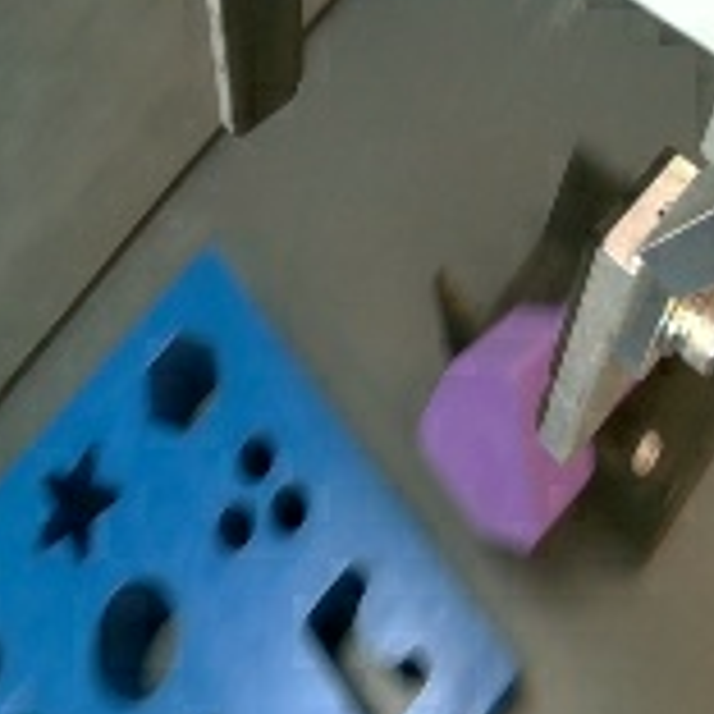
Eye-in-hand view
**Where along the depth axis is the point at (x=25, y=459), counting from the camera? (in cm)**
37.2 centimetres

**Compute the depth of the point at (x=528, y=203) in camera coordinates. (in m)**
0.410 metres

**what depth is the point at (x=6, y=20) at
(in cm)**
42.4 centimetres

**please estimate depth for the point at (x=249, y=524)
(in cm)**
34.4 centimetres

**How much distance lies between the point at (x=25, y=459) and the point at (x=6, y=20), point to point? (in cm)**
20.0 centimetres

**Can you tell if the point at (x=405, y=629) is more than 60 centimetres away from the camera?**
Nope

